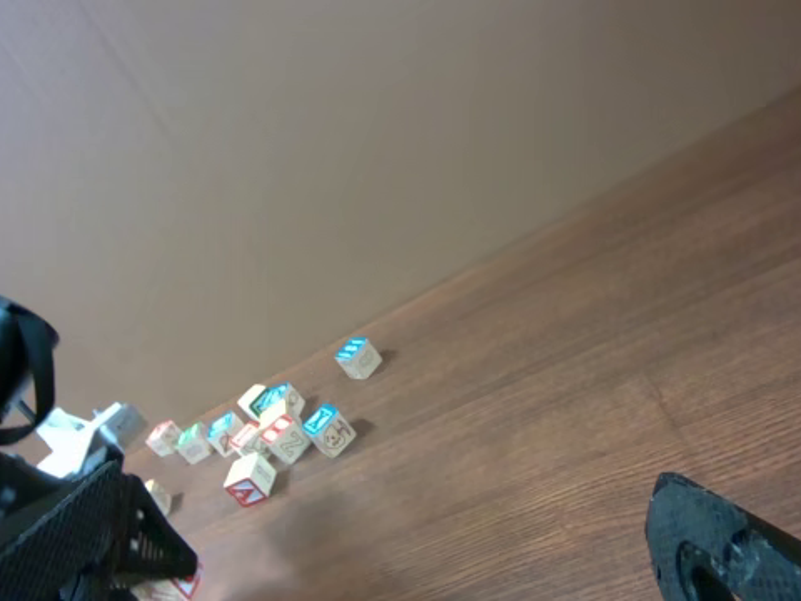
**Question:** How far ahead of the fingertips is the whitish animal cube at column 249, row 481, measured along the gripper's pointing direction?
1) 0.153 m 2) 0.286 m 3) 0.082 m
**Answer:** 2)

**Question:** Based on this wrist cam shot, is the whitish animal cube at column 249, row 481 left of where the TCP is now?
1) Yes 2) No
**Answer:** 1)

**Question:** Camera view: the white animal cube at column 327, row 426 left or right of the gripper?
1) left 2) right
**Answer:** 1)

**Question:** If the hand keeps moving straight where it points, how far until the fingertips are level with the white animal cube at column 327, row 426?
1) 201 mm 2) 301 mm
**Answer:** 2)

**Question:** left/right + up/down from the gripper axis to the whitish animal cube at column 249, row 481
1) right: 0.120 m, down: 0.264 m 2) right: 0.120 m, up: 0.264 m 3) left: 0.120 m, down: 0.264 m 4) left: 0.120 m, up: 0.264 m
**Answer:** 3)

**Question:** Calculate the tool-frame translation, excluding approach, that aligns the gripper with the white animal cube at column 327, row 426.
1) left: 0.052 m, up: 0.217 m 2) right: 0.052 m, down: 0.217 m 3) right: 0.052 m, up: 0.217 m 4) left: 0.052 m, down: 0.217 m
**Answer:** 4)

